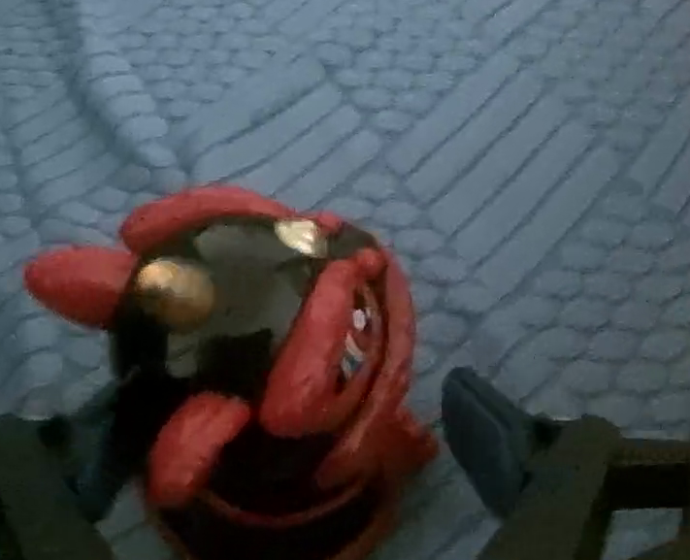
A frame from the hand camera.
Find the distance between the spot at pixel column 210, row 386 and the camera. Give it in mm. The depth is 110 millimeters.
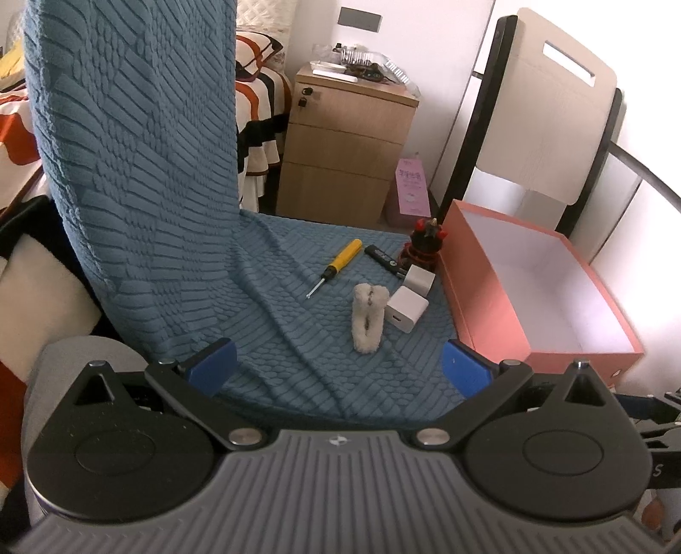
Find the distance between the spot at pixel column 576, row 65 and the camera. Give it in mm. The depth is 398 millimeters.
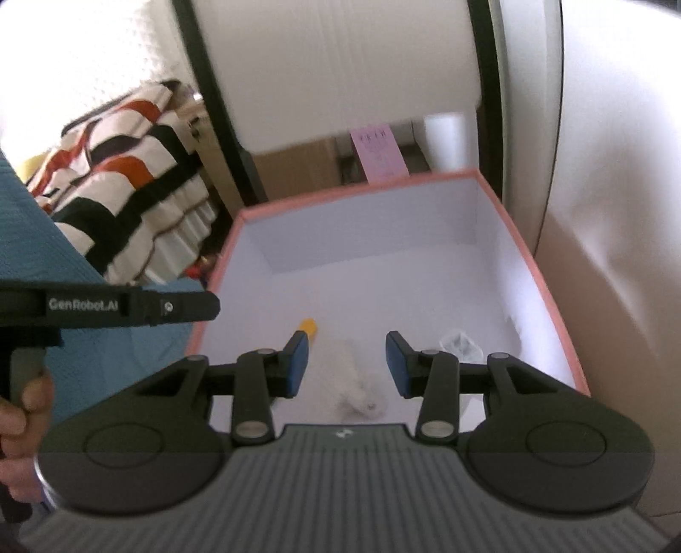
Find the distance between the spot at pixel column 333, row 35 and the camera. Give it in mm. The depth is 275 millimeters.
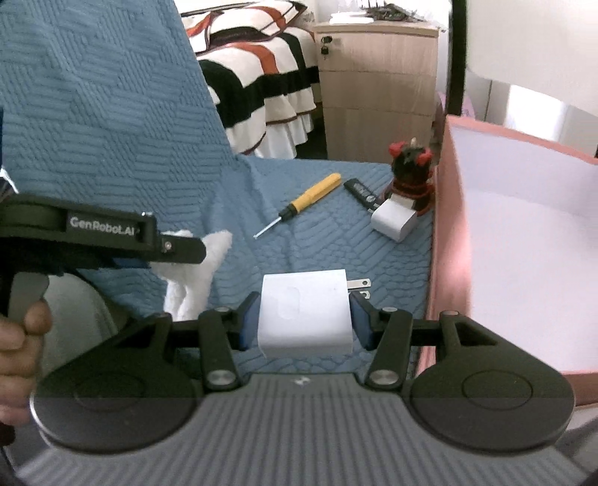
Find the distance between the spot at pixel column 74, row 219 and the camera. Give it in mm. The depth is 88 millimeters.
